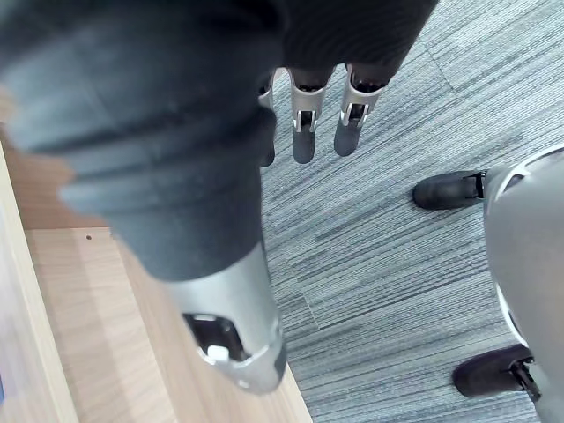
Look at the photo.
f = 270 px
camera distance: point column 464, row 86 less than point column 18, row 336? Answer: nope
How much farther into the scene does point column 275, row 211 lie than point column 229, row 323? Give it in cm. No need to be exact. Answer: 60 cm
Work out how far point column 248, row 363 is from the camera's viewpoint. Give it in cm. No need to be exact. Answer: 8 cm
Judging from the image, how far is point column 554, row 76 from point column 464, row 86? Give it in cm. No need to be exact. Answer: 14 cm
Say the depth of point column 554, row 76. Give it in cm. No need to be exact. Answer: 45 cm
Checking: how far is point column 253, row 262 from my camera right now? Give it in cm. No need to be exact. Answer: 7 cm
